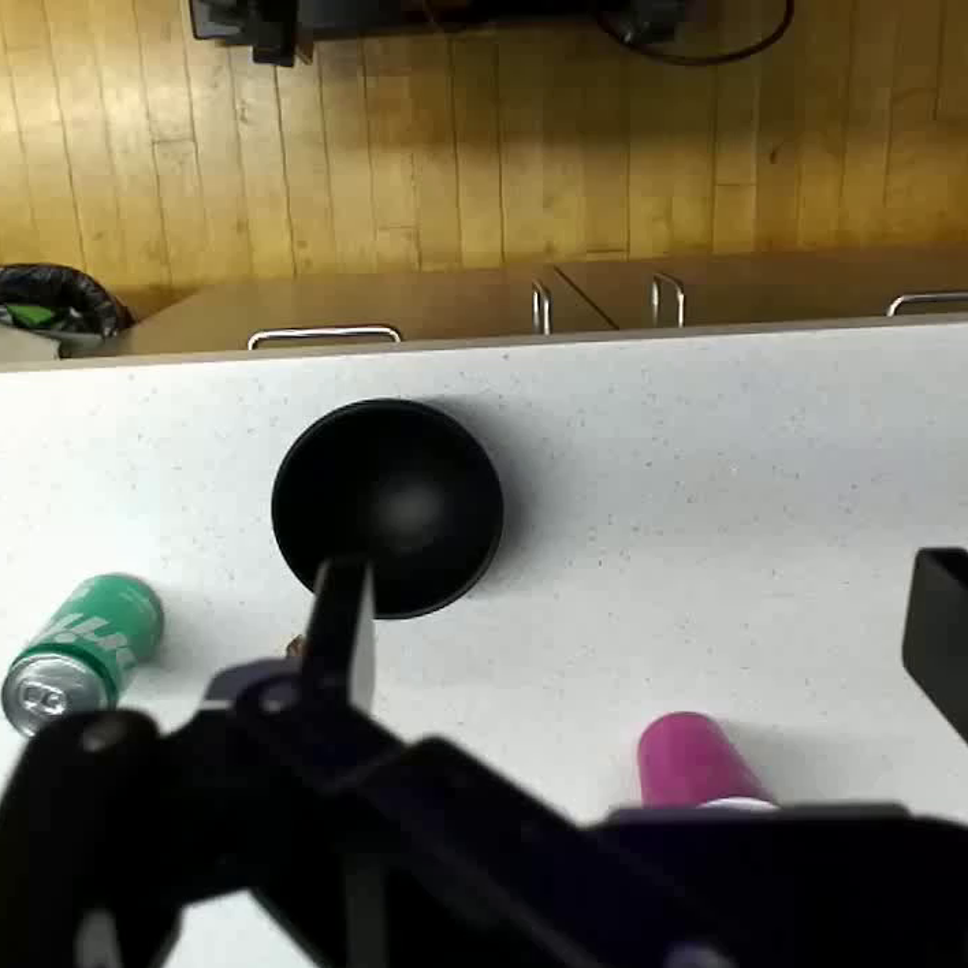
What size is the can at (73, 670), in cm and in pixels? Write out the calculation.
Real span ≈ 10.6 cm
Edge pixels: (20, 730), (147, 587)
Span in the image = √((147 - 20)² + (730 - 587)²) = 191 px
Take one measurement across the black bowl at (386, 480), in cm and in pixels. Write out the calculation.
Real span ≈ 12.3 cm
Edge pixels: (283, 461), (494, 549)
Span in the image = √((494 - 283)² + (549 - 461)²) = 229 px
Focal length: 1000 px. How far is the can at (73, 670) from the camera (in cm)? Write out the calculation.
Depth = focal length · real span / span in the image = 1000 · 10.6 / 191 = 55.5 cm
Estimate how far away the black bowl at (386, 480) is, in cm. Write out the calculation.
Depth = focal length · real span / span in the image = 1000 · 12.3 / 229 = 53.7 cm
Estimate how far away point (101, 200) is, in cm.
137.9
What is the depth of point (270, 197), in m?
1.373
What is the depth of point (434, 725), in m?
0.638
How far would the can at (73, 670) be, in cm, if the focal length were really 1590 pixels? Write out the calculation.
Depth = focal length · real span / span in the image = 1590 · 10.6 / 191 = 88.2 cm
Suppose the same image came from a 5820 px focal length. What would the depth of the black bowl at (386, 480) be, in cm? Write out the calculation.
Depth = focal length · real span / span in the image = 5820 · 12.3 / 229 = 312.6 cm
